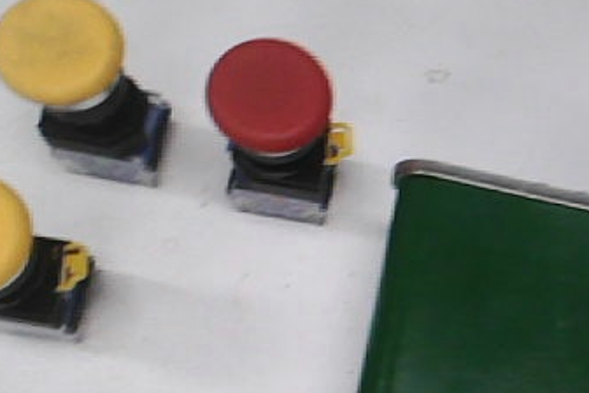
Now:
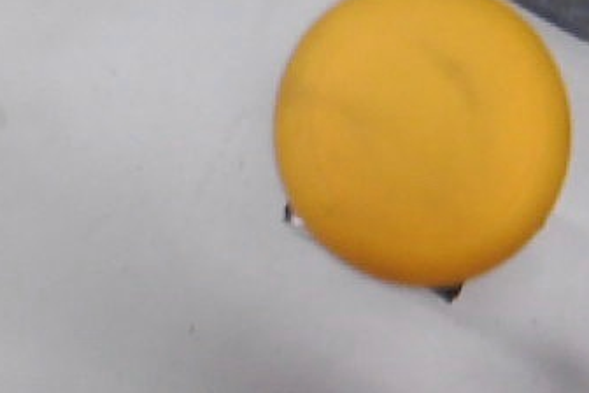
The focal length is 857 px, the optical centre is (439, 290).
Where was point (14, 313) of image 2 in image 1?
out of view
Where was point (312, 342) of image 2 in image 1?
[10, 390]
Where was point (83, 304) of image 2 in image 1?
out of view
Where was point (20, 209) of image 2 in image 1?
out of view
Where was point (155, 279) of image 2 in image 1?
out of view
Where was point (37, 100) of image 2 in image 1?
out of view
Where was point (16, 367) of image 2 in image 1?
out of view
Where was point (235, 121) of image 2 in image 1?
out of view
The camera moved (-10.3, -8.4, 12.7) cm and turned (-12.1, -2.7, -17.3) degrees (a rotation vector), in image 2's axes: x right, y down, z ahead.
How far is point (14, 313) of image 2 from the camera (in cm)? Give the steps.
Match in image 1: out of view, so can't triangulate
Estimated depth ≈ 17.3 cm
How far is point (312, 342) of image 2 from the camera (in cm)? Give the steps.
Match in image 1: (10, 390)
Lens distortion: small
Without the rotation = (10, 390) rotated by (12.1, 2.7, 17.3) degrees = (71, 86)
Shift in y = 86 - 342 = -256 px
Pixels from centre = 86 - 290 = -204 px
Depth = (focal length * move down - pixels from centre * move ahead) / shift = (857 * (-8.4) - (-204) * 12.7) / (-256) = (-7198.8 - (-2590.8)) / (-256) = -4608 / (-256) = 18.0 cm
